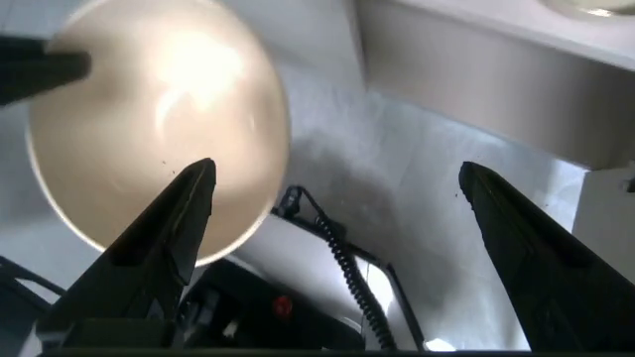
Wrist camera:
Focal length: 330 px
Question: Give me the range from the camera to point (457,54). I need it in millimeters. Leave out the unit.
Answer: 554

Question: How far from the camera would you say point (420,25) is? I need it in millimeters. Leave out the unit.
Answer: 573

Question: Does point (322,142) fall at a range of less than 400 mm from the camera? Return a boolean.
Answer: false

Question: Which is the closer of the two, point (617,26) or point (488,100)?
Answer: point (617,26)

